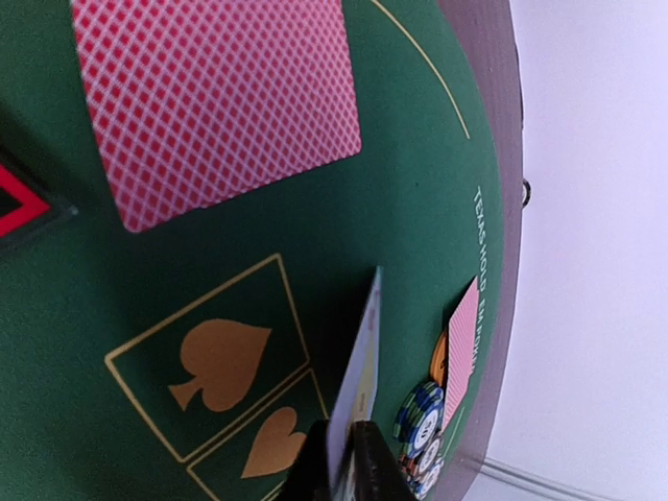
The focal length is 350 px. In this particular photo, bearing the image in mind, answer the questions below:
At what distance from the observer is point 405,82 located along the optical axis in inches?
5.28

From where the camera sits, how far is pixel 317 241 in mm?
111

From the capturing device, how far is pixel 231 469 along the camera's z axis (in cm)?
9.7

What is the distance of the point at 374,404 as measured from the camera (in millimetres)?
156

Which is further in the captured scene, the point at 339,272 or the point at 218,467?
the point at 339,272

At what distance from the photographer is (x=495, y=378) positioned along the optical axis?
1.287ft

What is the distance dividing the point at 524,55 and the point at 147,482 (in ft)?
1.39

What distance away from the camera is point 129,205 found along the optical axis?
0.214ft

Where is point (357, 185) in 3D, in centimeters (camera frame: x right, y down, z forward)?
(0.6, -2.2, 12.1)

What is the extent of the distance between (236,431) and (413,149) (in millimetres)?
128

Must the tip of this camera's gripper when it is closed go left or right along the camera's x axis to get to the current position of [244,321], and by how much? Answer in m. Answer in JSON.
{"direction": "left", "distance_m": 0.028}

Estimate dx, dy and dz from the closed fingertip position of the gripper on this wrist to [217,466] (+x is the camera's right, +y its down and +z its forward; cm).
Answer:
(-4.0, 1.4, 0.0)

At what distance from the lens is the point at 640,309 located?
31.2 centimetres

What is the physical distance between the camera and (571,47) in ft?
0.85

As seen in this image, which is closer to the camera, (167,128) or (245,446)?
(167,128)

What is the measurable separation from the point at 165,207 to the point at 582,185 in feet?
1.28

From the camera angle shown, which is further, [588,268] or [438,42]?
[588,268]

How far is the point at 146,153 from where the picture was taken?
0.07 meters

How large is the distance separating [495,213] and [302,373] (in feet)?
0.65

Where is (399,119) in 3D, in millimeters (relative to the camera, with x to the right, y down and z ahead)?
(24, -51, 135)

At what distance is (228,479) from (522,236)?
1.301 feet

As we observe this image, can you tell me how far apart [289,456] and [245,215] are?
3.63 inches

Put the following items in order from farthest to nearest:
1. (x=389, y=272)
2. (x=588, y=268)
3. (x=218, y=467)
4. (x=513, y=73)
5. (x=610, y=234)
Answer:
1. (x=588, y=268)
2. (x=610, y=234)
3. (x=513, y=73)
4. (x=389, y=272)
5. (x=218, y=467)

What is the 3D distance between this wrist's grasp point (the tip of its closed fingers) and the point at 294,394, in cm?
2.8

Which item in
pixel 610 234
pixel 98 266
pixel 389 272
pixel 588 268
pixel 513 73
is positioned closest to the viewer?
pixel 98 266

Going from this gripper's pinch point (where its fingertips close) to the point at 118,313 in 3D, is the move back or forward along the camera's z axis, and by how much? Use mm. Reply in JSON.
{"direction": "back", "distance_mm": 25}

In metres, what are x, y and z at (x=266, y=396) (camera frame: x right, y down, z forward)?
(-0.023, 0.047, 0.105)
